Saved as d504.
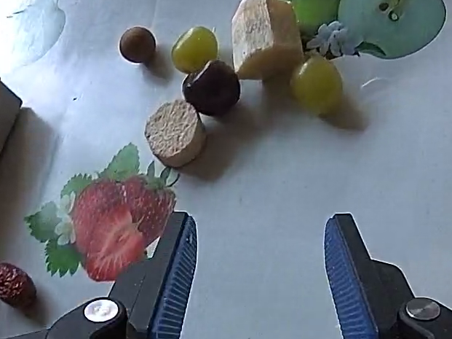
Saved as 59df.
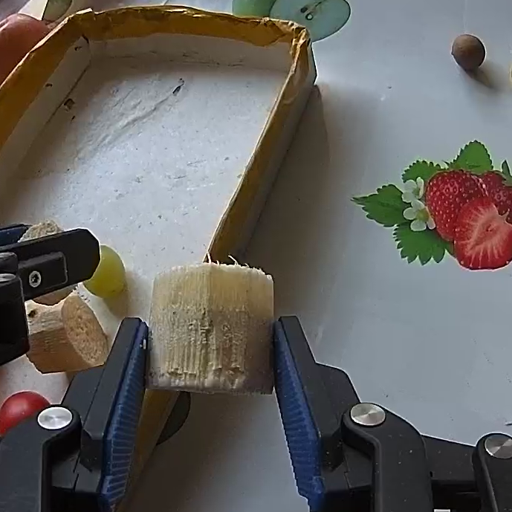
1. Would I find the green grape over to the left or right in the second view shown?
Left.
